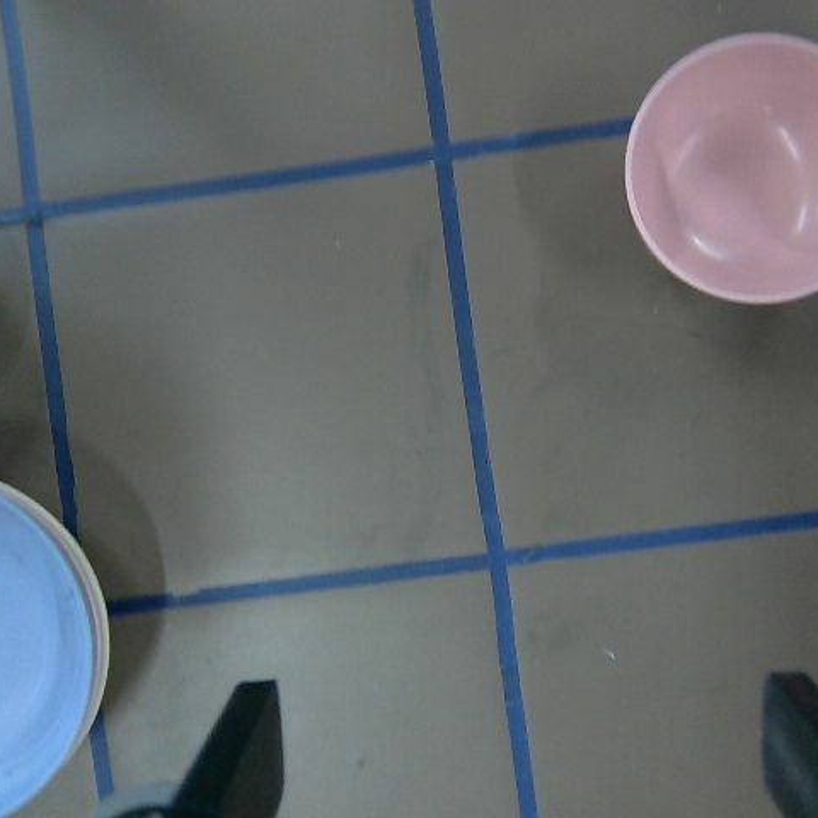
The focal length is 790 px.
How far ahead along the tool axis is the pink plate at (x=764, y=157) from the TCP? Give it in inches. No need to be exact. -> Still 12 inches.
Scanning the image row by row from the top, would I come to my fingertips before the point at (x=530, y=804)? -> Yes.
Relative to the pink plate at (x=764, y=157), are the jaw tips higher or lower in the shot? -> In the shot, the jaw tips appear lower than the pink plate at (x=764, y=157).
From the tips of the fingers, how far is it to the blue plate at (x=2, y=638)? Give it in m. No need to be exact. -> The gap is 0.41 metres.
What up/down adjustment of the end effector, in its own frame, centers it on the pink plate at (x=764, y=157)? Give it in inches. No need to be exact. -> Go 7 inches up.
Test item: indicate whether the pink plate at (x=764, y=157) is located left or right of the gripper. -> right
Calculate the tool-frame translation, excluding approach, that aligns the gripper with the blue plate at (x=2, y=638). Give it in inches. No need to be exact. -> It's 11 inches left and 4 inches down in the gripper's frame.
